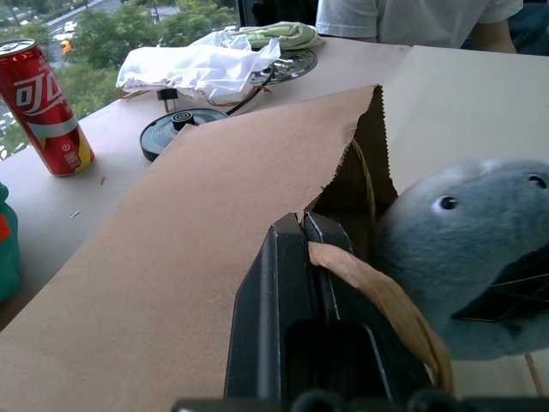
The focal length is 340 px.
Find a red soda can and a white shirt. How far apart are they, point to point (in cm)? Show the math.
Red soda can: at (43, 108), depth: about 36.0 cm
White shirt: at (413, 16), depth: about 74.8 cm
Gap in the image plane: about 65.1 cm
Depth gap = 74.8 - 36.0 = 38.8 cm
Straight-line distance = sqrt(gap in the image plane^2 + depth gap^2) = sqrt(65.1^2 + 38.8^2) = 75.8 cm
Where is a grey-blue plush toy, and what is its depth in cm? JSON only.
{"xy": [463, 249], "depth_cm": 11.1}
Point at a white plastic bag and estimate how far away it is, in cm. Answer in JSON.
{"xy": [201, 63], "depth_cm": 51.0}
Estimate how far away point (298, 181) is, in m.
0.138
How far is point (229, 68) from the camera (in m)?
0.502
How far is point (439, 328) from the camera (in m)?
0.122
